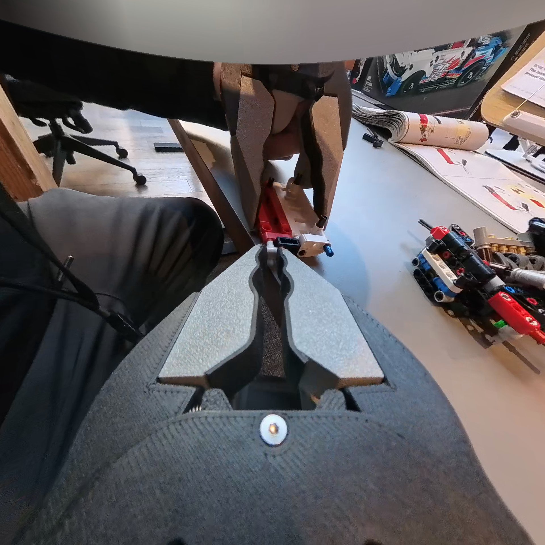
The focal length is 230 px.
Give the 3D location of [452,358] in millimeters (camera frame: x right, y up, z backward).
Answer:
(103, -50, -132)

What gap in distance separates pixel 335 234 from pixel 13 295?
0.750 feet

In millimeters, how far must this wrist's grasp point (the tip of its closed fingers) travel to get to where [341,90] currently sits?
139

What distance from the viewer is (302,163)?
20.6 cm

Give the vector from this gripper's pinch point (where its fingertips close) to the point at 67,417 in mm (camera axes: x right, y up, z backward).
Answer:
(-138, -112, -2)

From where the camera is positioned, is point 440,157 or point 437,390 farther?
point 440,157

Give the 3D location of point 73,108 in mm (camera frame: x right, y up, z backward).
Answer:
(-924, 765, -1063)

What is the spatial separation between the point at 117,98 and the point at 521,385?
1.333 feet

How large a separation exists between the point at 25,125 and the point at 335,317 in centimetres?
224.4

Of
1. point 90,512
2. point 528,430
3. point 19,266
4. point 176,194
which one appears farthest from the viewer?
point 176,194

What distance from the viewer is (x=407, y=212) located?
24.6cm

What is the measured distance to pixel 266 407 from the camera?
0.11 meters

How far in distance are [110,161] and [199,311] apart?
5.225 ft

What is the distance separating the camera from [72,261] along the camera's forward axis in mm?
241

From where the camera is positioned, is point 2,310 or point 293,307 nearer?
point 293,307

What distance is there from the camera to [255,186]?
0.16m

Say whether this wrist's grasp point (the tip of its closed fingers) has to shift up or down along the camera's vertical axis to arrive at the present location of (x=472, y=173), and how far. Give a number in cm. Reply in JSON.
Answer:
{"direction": "up", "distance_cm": 14.4}

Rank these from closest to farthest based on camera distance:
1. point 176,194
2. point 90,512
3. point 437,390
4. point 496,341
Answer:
point 90,512
point 437,390
point 496,341
point 176,194

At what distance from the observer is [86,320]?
0.20 metres

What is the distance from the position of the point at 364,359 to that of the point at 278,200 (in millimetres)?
155

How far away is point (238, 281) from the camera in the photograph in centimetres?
10.4

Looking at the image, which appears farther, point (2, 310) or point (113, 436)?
point (2, 310)

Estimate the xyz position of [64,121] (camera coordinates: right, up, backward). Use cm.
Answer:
(-94.2, 68.7, -103.7)

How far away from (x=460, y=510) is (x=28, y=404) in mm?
217

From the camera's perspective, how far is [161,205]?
350 millimetres

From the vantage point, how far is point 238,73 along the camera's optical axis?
0.15 metres

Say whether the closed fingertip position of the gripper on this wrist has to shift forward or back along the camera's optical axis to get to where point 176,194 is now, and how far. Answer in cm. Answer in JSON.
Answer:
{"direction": "forward", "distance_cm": 120.7}
